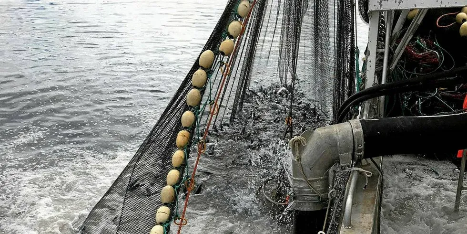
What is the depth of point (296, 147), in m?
2.709
